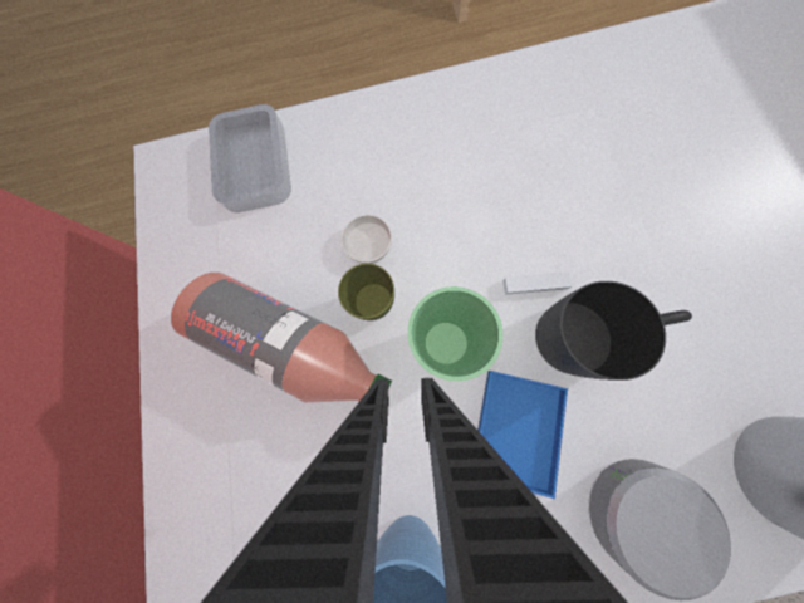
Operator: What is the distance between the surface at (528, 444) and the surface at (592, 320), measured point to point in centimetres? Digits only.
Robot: 13
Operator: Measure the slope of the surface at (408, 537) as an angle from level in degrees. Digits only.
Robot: 83
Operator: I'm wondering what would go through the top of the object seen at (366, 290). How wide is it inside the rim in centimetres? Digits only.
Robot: 5
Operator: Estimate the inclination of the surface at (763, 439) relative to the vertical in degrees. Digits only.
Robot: 6
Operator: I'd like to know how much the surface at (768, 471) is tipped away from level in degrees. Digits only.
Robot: 85
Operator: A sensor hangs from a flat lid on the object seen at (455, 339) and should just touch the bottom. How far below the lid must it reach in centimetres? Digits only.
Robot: 8
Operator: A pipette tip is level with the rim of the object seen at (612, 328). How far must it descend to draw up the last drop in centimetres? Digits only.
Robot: 6
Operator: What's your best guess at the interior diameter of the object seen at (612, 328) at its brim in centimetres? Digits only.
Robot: 7
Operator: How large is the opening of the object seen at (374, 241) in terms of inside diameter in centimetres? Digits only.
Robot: 5
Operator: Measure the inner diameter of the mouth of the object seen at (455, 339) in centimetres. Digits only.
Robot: 6
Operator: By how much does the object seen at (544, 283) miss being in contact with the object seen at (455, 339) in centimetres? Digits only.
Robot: 5
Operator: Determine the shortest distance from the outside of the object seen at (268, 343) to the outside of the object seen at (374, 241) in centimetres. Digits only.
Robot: 7
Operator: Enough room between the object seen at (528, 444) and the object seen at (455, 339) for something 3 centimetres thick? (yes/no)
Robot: no
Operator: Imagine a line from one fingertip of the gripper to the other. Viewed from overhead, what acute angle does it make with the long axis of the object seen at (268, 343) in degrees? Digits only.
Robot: 27
